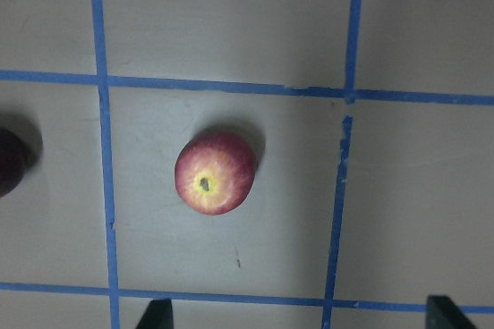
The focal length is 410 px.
The Euclidean distance from the gripper fingertips to the red apple at (215,168) is 215 mm.
